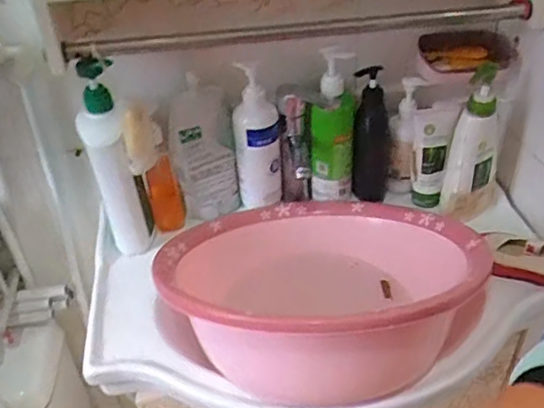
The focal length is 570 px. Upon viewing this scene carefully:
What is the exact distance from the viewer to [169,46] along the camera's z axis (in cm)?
74.8

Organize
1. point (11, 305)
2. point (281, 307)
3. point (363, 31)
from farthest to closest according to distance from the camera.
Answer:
point (11, 305), point (281, 307), point (363, 31)

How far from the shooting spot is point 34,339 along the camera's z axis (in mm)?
994

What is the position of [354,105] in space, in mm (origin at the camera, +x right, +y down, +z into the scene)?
(119, -142, 821)

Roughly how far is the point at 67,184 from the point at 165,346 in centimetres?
34.7

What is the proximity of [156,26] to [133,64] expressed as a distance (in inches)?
2.65

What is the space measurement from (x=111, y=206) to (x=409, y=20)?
1.544 ft

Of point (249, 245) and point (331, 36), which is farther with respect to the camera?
point (249, 245)

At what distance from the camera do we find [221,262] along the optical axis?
816 mm

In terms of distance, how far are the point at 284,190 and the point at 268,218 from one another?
5.8 centimetres

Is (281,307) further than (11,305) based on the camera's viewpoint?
No

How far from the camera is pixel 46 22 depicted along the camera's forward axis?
0.631 meters

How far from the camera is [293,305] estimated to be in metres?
0.828

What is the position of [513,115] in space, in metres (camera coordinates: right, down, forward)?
(0.381, -0.139, 0.895)

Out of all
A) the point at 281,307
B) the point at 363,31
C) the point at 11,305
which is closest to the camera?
the point at 363,31

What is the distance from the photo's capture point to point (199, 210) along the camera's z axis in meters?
0.893

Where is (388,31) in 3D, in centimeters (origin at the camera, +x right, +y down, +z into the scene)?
(15.2, -22.5, 73.8)

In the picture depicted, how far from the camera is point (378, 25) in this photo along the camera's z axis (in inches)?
28.60

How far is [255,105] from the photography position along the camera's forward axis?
0.799 meters

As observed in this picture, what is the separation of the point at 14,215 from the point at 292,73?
1.694 ft

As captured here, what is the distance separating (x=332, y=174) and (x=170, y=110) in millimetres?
264

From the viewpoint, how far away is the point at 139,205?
79.8 centimetres

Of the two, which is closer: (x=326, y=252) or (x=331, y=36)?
(x=331, y=36)
